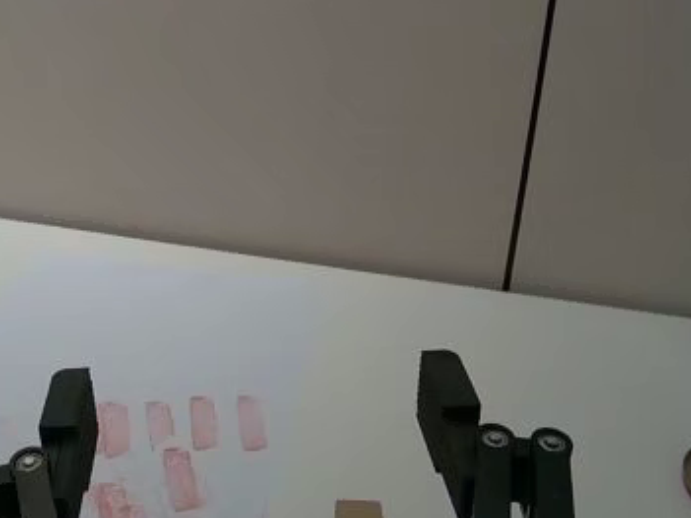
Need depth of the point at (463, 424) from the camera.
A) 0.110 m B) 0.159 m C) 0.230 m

B

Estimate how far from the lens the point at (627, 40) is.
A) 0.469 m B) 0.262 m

A

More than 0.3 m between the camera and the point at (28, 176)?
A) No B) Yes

B

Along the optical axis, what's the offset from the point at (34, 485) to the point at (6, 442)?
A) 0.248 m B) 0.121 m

A

